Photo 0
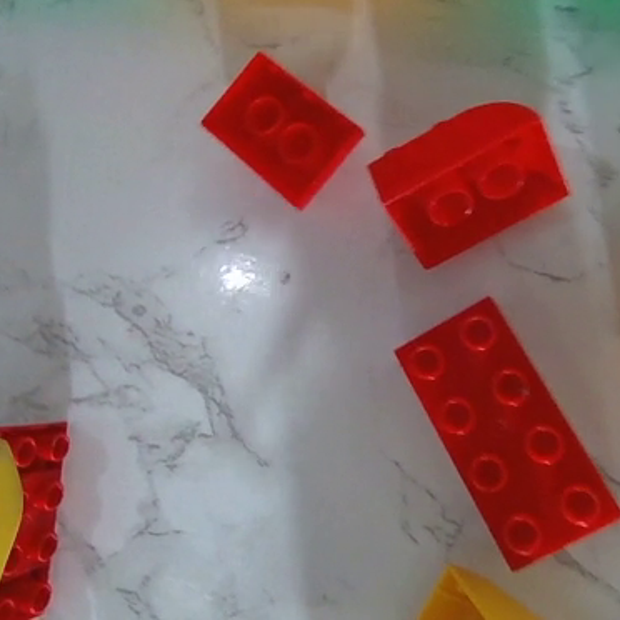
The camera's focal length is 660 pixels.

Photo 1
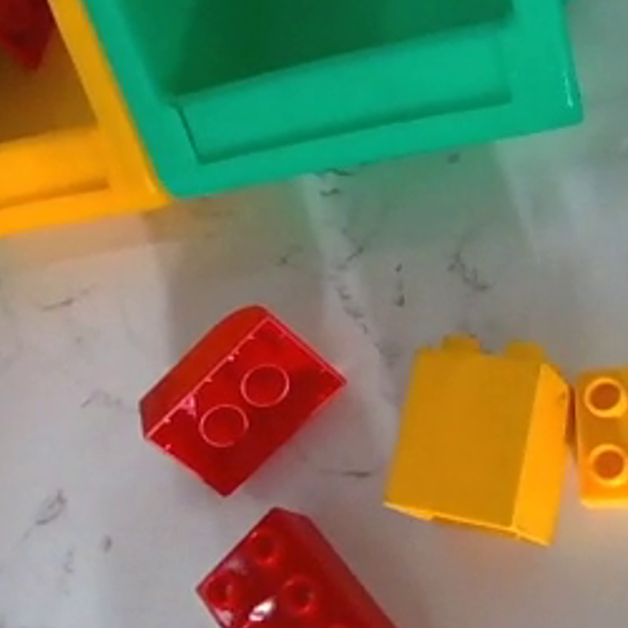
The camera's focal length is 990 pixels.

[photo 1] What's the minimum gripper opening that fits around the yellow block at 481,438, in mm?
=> ~39 mm
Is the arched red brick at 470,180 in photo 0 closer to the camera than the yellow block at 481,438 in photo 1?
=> Yes
